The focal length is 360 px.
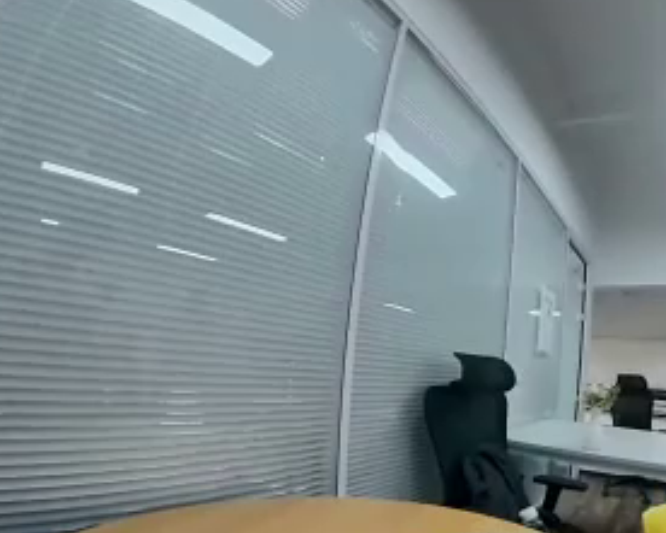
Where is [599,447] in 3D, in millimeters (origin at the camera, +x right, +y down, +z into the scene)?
(1165, 799, 1192)

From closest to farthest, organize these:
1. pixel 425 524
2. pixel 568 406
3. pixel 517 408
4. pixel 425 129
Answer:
1. pixel 425 524
2. pixel 425 129
3. pixel 517 408
4. pixel 568 406

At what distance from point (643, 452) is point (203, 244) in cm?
183.7

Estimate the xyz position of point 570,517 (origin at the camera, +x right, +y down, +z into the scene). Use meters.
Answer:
(1.631, 1.834, 1.837)

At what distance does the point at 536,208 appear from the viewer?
227.1 centimetres

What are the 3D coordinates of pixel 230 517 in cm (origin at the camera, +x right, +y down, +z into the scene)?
(-25.8, 50.8, 70.1)

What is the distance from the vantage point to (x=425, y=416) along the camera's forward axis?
119.7cm

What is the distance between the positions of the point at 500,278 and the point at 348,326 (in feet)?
3.597

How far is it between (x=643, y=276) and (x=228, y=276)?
388.4 cm

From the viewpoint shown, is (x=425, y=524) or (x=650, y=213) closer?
(x=425, y=524)

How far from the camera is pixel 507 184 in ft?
6.426

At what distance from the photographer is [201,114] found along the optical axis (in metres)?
0.921

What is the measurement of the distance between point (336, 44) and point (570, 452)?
5.976 ft

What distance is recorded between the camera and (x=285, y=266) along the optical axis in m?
1.027

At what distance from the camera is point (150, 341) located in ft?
2.614

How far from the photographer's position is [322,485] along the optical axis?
0.975 meters

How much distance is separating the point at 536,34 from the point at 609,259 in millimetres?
2392

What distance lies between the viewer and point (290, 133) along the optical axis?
42.39 inches

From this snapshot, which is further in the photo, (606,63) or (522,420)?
(606,63)

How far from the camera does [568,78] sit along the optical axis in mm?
2640

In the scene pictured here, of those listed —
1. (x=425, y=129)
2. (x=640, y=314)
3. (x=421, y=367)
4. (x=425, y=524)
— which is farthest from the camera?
(x=640, y=314)

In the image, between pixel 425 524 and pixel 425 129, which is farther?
pixel 425 129

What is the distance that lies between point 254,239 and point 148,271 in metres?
0.264
